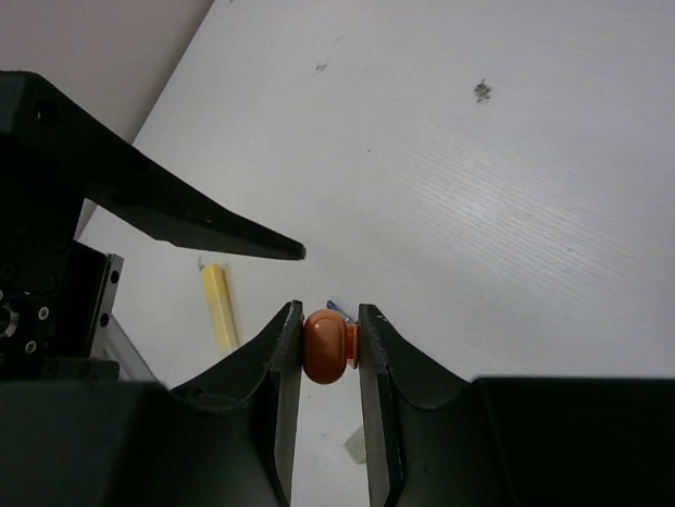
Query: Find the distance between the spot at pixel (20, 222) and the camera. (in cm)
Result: 13.4 centimetres
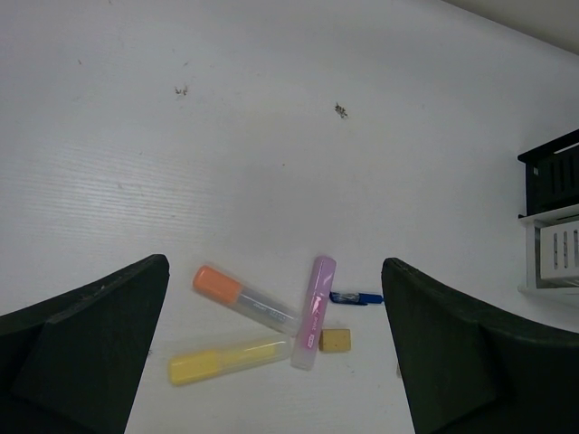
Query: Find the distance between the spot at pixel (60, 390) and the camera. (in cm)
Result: 8.0 centimetres
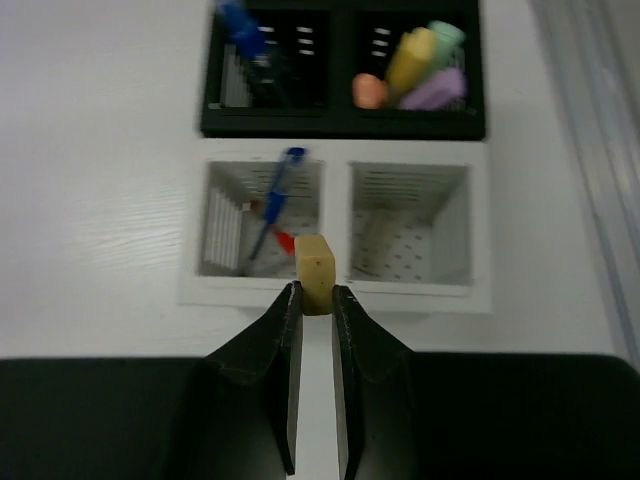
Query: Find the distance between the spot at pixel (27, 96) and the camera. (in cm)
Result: 41.7 centimetres
